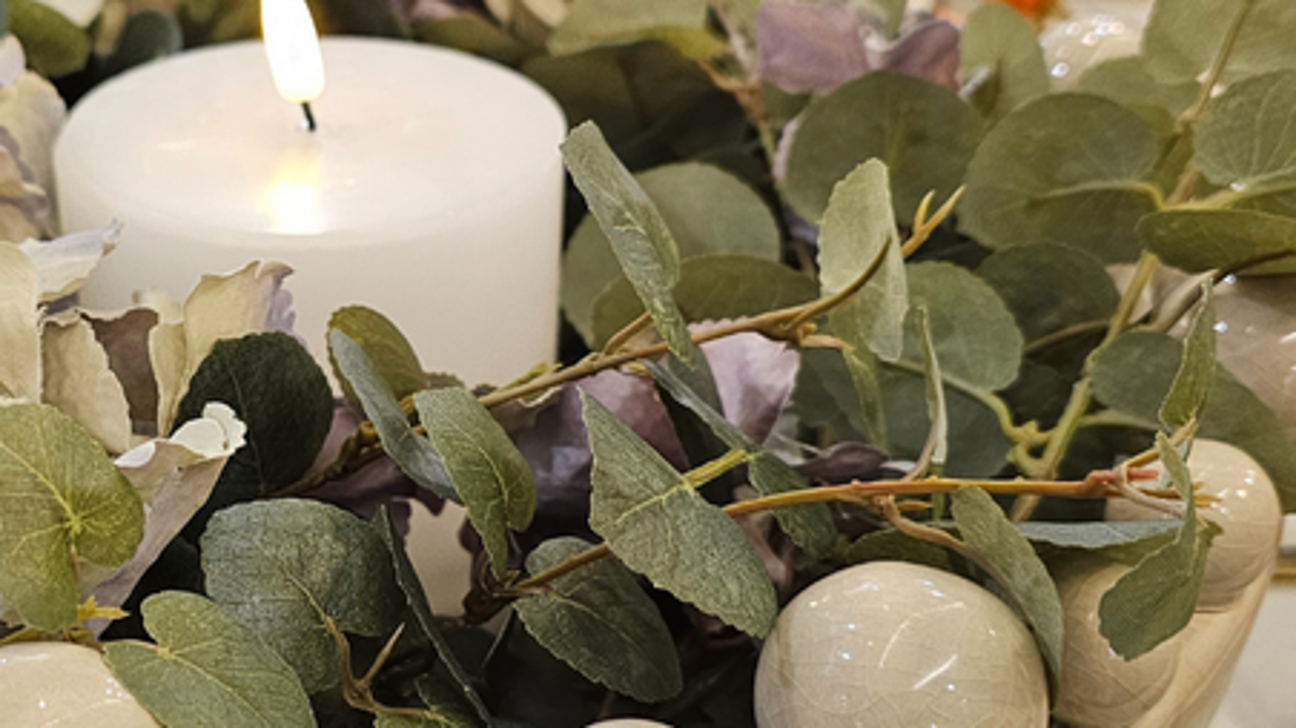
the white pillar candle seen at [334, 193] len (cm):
11
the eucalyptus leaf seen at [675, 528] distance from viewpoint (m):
0.46
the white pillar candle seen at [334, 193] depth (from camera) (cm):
59
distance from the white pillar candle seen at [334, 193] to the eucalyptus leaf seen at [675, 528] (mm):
153
